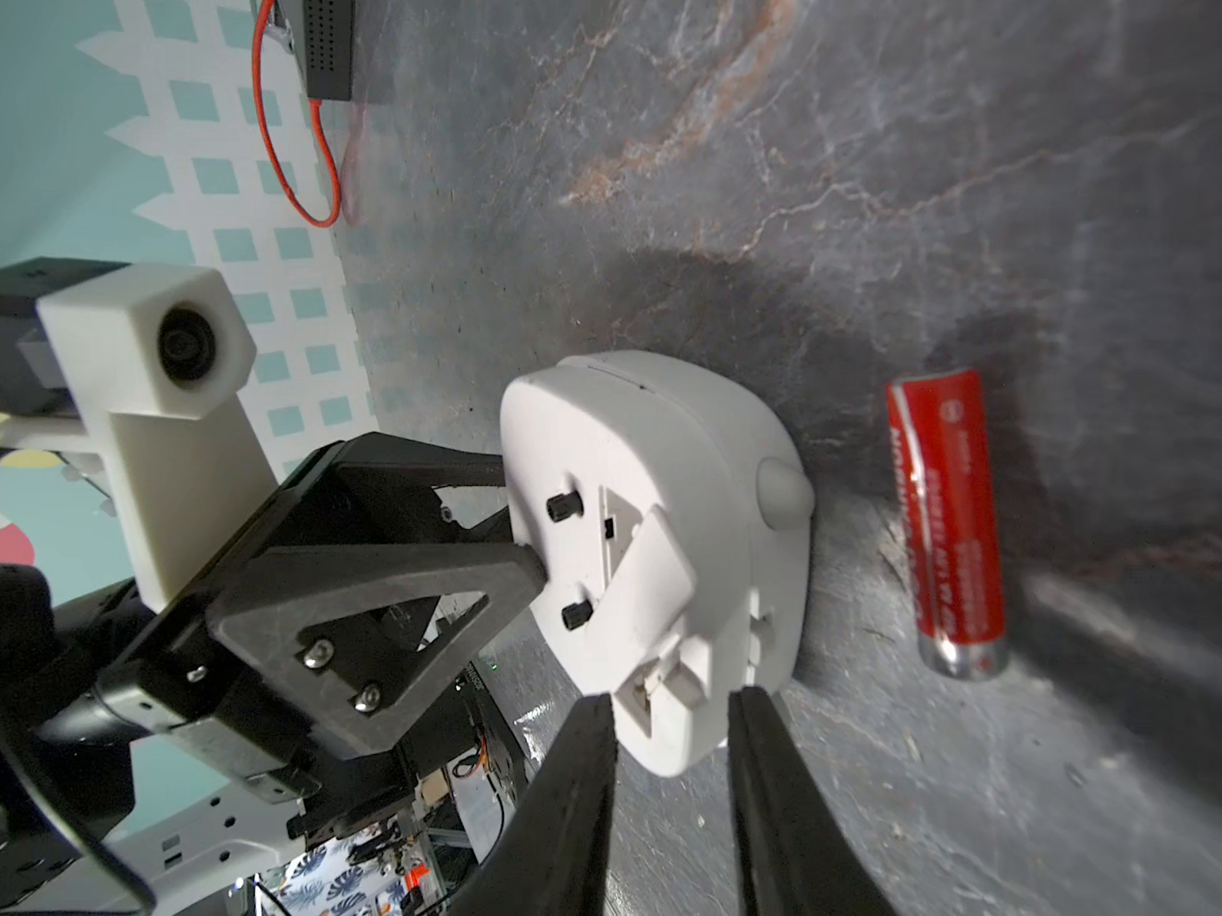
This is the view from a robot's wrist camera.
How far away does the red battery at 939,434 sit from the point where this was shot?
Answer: 8.0 centimeters
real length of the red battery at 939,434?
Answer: 4.7 centimeters
